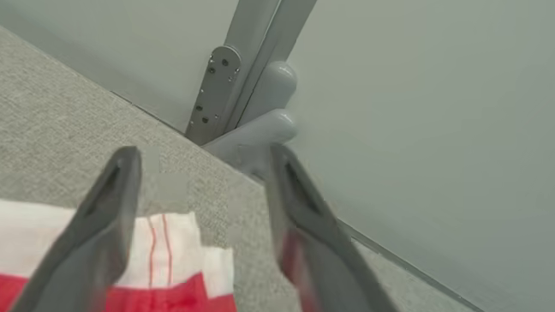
### Is it the case that the point at (x=499, y=116) is closer to the camera than the point at (x=452, y=245)?
yes

### What distance separates the point at (x=452, y=245) from the point at (x=384, y=189)? Give it in centimeters.
10.0cm

### Depth of the point at (x=384, y=189) from the viewer? Give it in centimeters.
51.5cm

